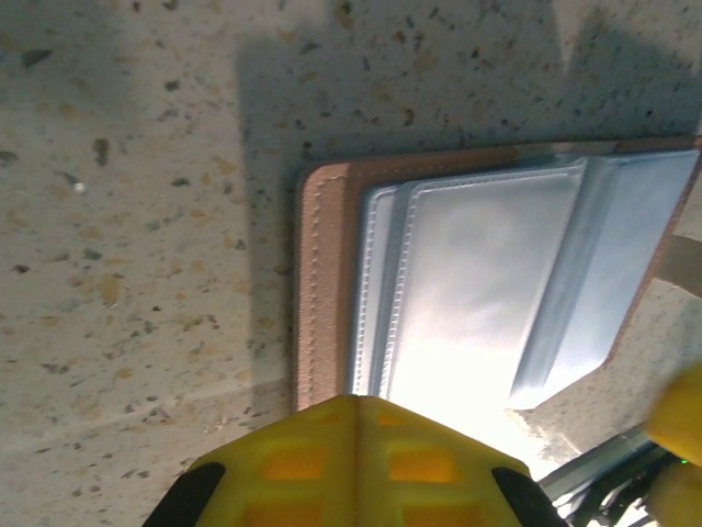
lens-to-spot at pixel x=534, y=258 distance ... 0.119 metres
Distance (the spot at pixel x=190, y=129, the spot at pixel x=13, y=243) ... 0.033 metres
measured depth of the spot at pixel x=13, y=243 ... 0.066 metres
